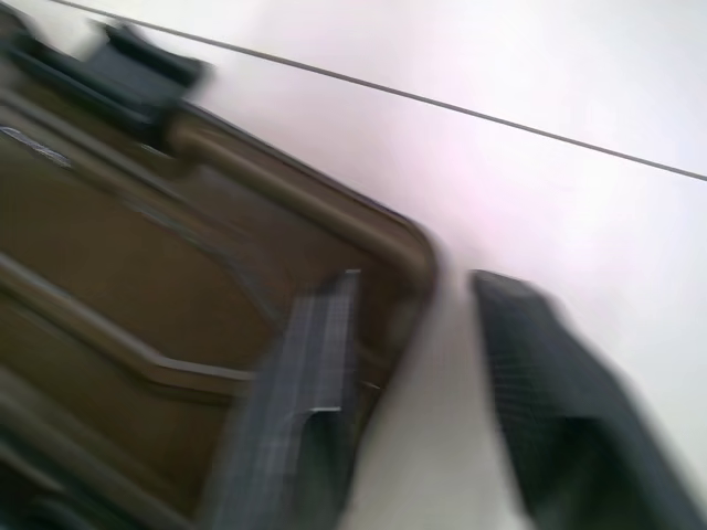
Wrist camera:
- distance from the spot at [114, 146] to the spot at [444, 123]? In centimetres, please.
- Looks like 8.9 centimetres.
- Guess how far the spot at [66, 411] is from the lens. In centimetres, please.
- 8.5 centimetres or so.
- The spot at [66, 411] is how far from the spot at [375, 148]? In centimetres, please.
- It comes to 9.6 centimetres.
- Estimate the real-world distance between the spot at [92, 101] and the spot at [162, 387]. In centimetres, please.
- Roughly 7.3 centimetres.
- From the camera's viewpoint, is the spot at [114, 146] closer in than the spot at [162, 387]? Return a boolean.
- false
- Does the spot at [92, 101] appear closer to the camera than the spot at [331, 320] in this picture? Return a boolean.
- false
